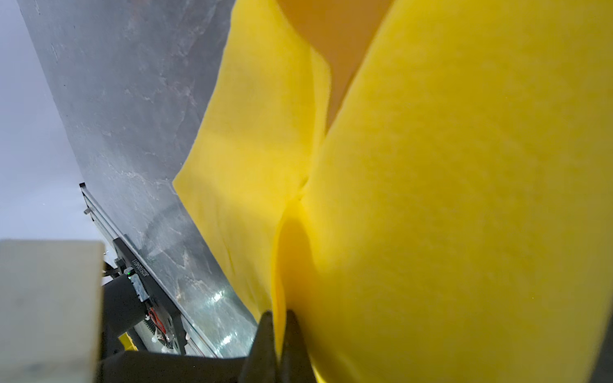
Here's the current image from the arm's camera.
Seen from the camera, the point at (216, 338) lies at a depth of 228 millimetres.
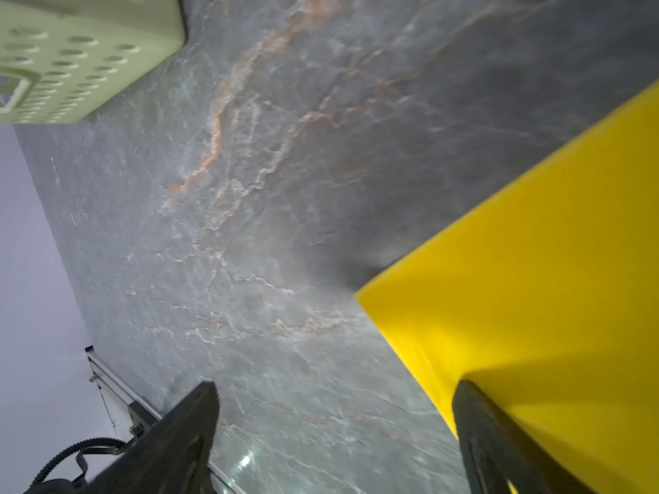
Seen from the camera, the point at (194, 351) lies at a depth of 231 millimetres.
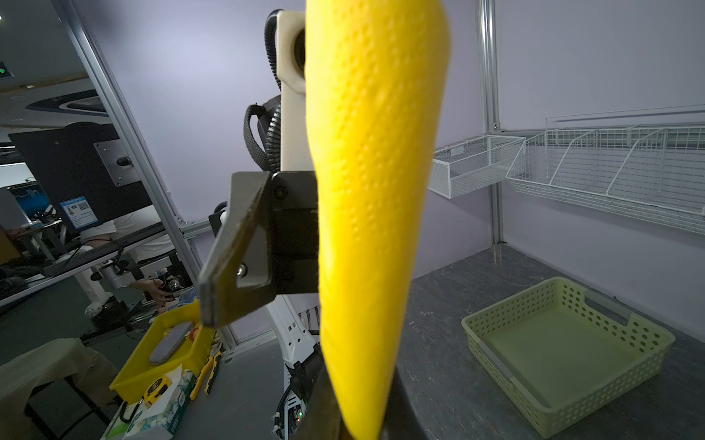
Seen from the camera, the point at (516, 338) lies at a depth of 584 millimetres.
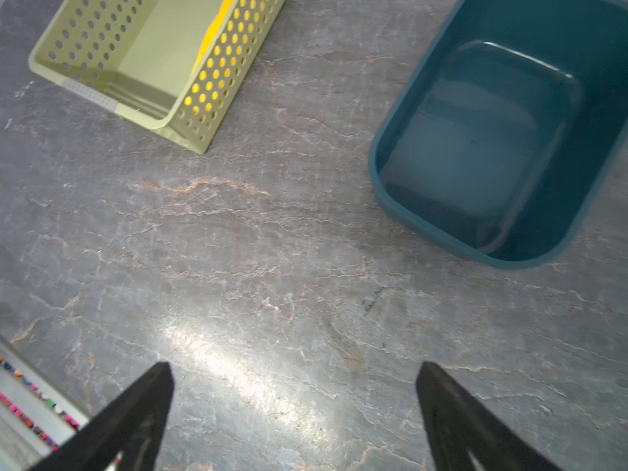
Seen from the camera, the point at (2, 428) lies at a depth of 290 millimetres.
